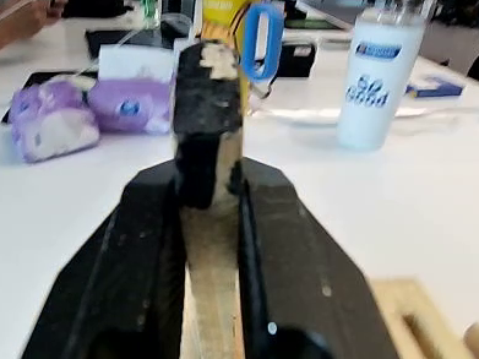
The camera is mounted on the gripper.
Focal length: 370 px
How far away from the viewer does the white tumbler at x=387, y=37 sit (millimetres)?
458 millimetres

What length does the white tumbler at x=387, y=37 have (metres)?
0.19 metres

